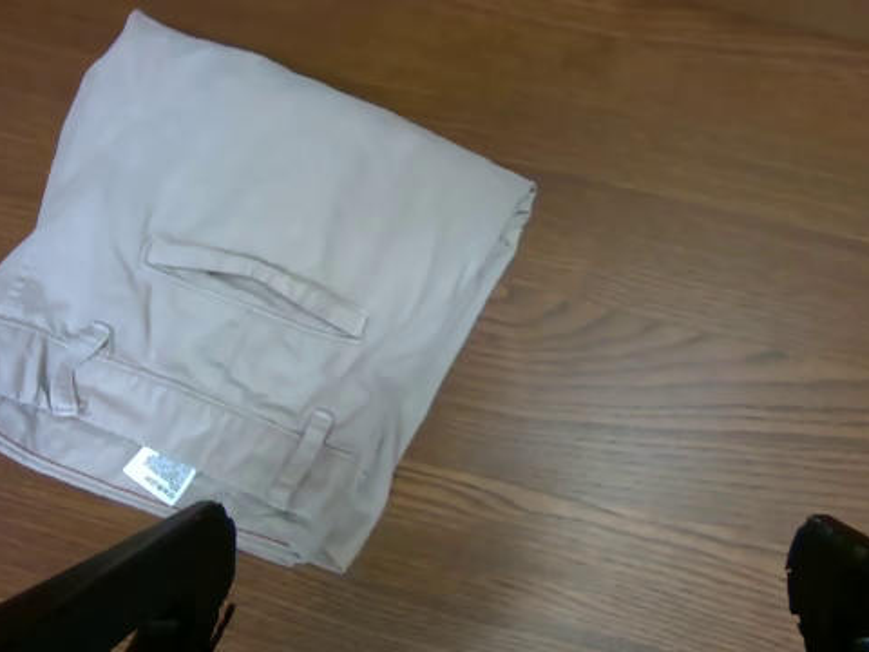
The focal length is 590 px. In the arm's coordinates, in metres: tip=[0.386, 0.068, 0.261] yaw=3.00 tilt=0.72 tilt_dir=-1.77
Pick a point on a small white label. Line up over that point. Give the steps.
Small white label: pixel (165, 477)
Going straight down, the gripper lands at: (488, 498)
Offset right in the picture ≈ -0.180 m
Offset up in the picture ≈ 0.010 m
Picture right, in the arm's axes = (cos(yaw), sin(yaw)) = (cos(3.00), sin(3.00)) = (-0.990, 0.141)
Picture up, in the arm's axes = (-sin(yaw), cos(yaw)) = (-0.141, -0.990)
Move = offset right * picture right + offset up * picture up = -0.180 * (-0.990, 0.141) + 0.010 * (-0.141, -0.990) = (0.177, -0.035) m
Target = tip + move = (0.386, 0.068) + (0.177, -0.035) = (0.563, 0.033) m
Distance to move = sqrt(0.177^2 + (-0.035)^2) = 0.180 m
Lined up already (within 0.02 m)? 0.180 >= 0.02, so no
